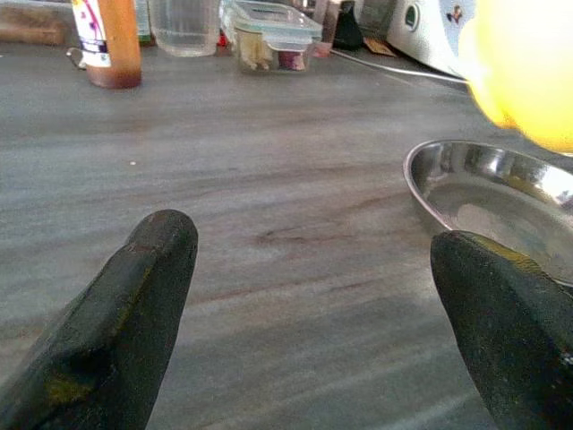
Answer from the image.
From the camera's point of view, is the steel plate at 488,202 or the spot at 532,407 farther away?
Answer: the steel plate at 488,202
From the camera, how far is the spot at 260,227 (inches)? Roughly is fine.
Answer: 9 inches
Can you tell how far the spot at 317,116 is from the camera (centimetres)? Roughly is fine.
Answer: 37 centimetres
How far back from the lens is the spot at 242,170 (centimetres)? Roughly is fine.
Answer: 26 centimetres
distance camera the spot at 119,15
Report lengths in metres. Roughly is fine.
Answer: 0.32 metres
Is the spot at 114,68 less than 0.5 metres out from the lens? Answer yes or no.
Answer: yes
